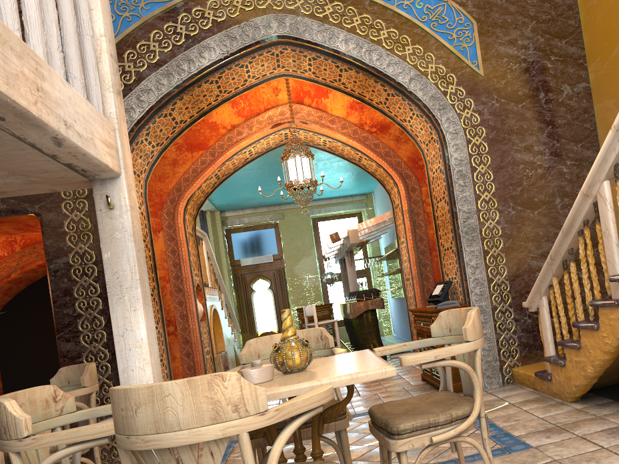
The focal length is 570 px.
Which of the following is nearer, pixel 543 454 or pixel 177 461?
pixel 177 461

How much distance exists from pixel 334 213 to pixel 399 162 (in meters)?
7.90

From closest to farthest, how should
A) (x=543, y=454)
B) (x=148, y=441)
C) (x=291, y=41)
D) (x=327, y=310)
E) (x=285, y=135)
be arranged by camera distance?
(x=148, y=441)
(x=543, y=454)
(x=291, y=41)
(x=285, y=135)
(x=327, y=310)

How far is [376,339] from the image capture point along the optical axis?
11.2 meters

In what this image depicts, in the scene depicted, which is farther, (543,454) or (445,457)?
(445,457)

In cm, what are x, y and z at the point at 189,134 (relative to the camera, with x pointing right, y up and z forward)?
(-187, 155, 1001)

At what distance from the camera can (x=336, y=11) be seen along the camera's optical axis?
6943mm

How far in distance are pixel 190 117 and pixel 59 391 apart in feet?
16.6

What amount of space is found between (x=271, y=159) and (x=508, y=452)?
9.33 meters

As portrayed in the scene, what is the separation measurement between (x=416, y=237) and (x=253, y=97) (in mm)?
3535

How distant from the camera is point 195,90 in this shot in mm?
7102

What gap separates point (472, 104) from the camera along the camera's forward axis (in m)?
6.81

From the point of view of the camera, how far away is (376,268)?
17.5 metres

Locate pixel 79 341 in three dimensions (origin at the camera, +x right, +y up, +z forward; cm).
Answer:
(-228, -115, 648)

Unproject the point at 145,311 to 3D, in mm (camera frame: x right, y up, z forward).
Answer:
(-1132, -584, 4446)

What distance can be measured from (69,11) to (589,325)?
4342 mm

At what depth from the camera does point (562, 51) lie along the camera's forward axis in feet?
22.7

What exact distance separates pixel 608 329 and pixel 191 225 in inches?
310

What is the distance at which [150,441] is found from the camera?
2.00 m

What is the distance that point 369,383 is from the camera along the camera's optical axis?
858 cm

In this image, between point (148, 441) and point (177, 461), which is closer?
point (148, 441)

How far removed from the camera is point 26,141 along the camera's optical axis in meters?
3.53

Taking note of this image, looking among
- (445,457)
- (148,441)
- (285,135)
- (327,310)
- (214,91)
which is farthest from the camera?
(327,310)
